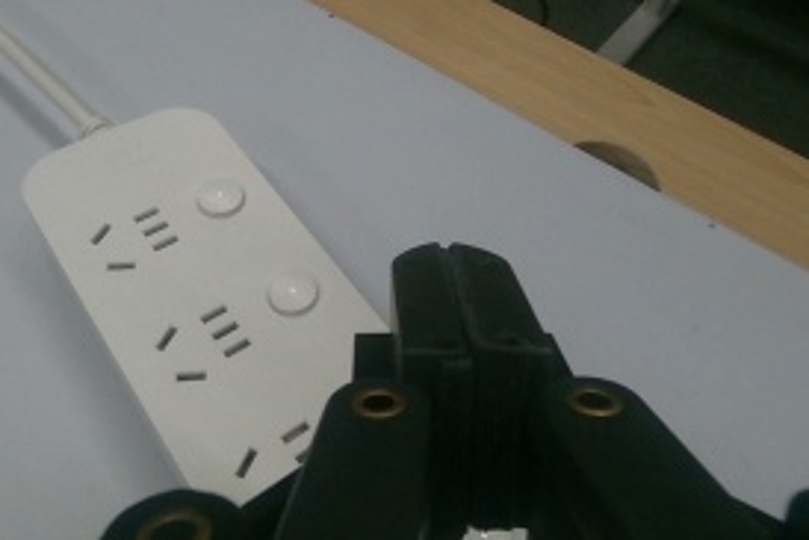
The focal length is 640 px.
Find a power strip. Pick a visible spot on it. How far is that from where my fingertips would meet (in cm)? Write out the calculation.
Where the fingertips would meet: pixel (424, 293), depth ≈ 11.2 cm
Power strip: pixel (178, 270), depth ≈ 18.7 cm
Ahead = object depth − fingertip depth = 18.7 − 11.2 = 7.5 cm
Right of the fingertips ≈ -6.6 cm
Down from the fingertips ≈ -0.3 cm
Distance = √(ahead² + right² + down²) = √(7.5² + (-6.6)² + (-0.3)²) = 10.0 cm
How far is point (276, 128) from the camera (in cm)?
26.5
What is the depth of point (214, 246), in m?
0.193
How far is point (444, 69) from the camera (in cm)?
32.8
